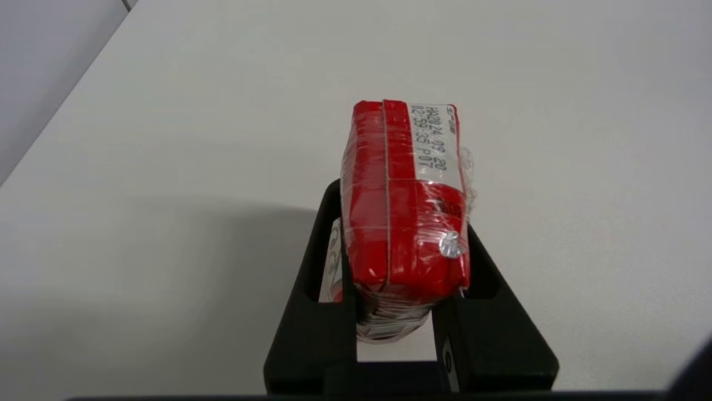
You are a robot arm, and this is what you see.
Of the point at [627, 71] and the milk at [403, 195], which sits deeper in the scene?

point at [627, 71]

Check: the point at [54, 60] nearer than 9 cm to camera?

No.

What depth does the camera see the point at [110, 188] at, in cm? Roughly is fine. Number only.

18

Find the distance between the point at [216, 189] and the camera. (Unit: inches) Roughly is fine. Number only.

7

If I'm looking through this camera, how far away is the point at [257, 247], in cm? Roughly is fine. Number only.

17

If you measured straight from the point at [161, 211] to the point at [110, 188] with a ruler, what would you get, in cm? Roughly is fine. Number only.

3

